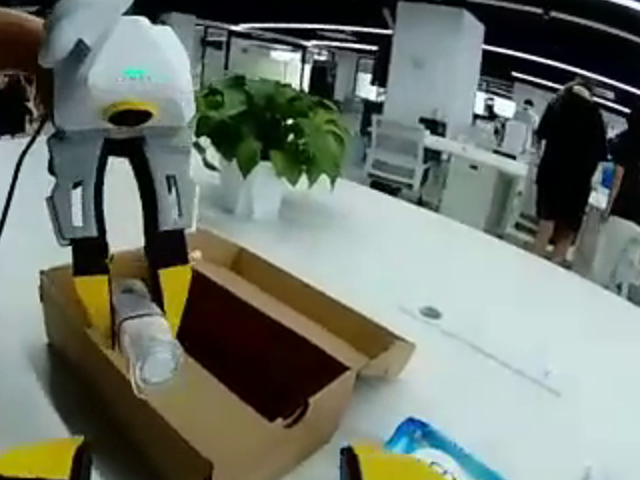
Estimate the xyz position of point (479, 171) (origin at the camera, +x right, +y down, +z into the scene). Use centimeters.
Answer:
(126.6, -52.7, 313.3)

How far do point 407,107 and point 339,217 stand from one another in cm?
504.3

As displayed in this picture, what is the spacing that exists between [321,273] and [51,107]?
0.550 meters

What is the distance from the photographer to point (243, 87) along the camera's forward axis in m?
0.770

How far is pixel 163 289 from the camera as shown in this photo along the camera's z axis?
23.5cm

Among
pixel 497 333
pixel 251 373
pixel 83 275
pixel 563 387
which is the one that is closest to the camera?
pixel 83 275

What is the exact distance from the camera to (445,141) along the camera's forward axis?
3.584 meters

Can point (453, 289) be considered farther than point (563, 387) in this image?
Yes

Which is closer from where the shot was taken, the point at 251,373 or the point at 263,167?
the point at 251,373

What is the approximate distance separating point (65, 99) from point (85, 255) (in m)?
0.090

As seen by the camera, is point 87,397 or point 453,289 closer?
point 87,397

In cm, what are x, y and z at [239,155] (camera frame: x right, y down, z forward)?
(-14.2, -15.3, 73.9)

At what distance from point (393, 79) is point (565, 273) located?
16.941 ft

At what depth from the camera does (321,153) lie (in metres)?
0.835

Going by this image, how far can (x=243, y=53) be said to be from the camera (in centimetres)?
583.2

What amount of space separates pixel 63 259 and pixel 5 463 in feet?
1.981

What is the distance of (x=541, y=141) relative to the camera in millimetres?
2563

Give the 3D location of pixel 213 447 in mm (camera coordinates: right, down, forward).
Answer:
(-84, 179, 326)

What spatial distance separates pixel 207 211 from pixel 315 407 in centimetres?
65.9

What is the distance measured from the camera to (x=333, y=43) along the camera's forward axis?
19.073ft

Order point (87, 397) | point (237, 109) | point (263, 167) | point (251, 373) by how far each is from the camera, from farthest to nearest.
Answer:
point (263, 167) → point (237, 109) → point (251, 373) → point (87, 397)

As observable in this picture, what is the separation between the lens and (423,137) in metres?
3.389

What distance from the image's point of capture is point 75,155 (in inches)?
8.17
